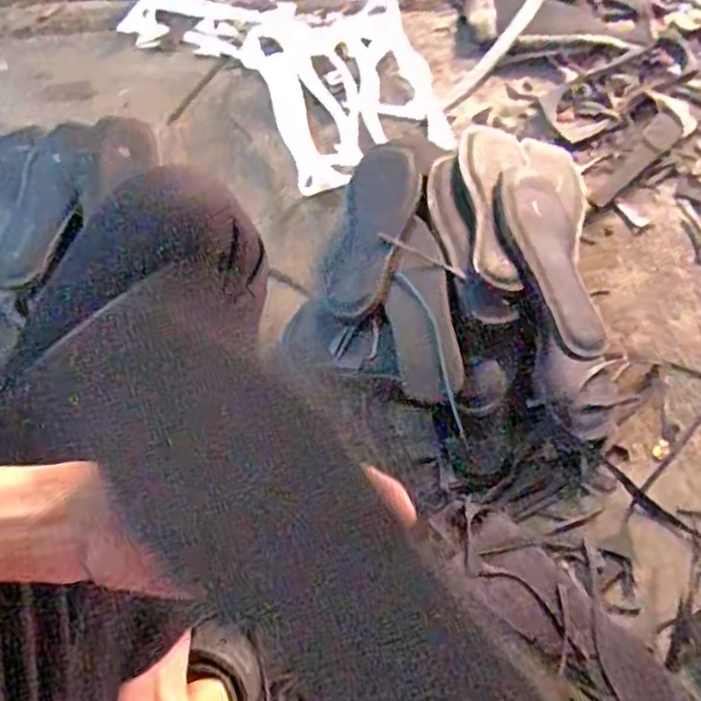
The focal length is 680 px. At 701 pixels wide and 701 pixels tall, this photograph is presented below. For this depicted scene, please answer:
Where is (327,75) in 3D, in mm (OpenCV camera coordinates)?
(-32, -389, 967)

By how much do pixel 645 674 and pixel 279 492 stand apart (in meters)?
0.388

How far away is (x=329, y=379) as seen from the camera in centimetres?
75.3

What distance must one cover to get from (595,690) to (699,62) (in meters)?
0.886

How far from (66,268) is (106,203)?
0.106 meters

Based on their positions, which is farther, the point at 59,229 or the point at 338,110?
the point at 338,110

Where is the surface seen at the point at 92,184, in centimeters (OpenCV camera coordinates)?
(-32.5, -20.9, 85.9)

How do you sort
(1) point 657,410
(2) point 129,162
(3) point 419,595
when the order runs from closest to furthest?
1. (3) point 419,595
2. (1) point 657,410
3. (2) point 129,162

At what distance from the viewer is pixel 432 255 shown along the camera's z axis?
0.743 m

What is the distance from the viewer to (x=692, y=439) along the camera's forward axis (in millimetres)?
736

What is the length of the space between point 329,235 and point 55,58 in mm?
483

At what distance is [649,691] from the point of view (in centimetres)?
62.4

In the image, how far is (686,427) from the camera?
747mm

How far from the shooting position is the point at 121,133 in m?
0.845

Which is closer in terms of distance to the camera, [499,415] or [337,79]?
[499,415]

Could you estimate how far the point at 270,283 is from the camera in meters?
0.834

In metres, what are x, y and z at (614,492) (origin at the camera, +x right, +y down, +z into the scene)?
(0.279, 0.149, 0.707)

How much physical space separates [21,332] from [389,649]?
53.4 cm

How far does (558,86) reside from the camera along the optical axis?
98.9 cm

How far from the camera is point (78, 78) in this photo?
3.142 feet

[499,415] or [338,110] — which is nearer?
[499,415]

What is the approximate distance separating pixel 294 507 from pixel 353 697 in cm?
17.8

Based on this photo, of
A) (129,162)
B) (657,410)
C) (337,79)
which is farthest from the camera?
(337,79)
